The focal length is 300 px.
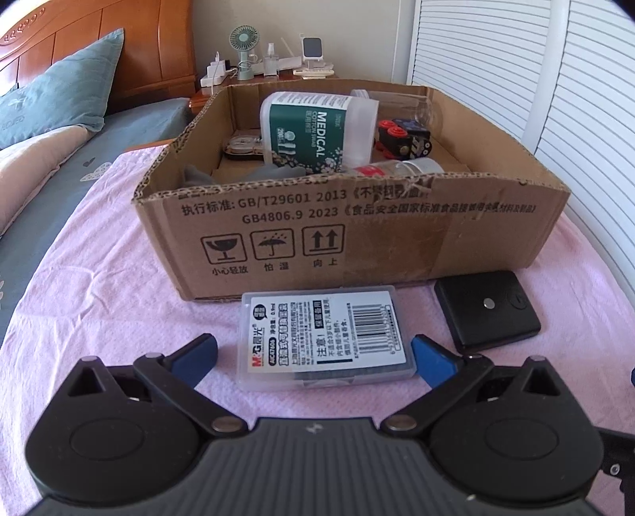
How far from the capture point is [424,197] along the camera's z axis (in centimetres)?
12.7

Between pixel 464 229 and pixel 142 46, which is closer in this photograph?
pixel 464 229

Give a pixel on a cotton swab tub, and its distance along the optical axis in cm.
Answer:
(314, 131), 19.2 cm

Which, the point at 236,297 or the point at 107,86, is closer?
the point at 236,297

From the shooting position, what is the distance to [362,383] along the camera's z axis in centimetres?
13.7

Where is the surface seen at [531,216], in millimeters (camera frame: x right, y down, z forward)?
(132, -30, 141)

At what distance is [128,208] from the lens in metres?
0.240

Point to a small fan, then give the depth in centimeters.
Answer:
(244, 48), 77.9 centimeters

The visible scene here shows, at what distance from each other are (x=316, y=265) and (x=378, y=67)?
1.242m

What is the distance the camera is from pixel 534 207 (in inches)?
5.36

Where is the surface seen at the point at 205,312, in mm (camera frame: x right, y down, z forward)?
(-63, 27, 164)

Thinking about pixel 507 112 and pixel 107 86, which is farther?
pixel 107 86

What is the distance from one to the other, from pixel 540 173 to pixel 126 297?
30.0 centimetres

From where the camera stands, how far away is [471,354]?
14.4 centimetres

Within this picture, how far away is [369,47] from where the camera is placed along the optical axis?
0.955 m

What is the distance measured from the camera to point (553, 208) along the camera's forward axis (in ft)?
0.451

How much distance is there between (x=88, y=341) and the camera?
146mm

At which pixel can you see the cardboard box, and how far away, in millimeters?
[377,226], 138 millimeters

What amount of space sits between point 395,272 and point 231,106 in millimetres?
268

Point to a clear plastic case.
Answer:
(324, 337)

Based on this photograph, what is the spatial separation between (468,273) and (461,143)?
16.4 cm
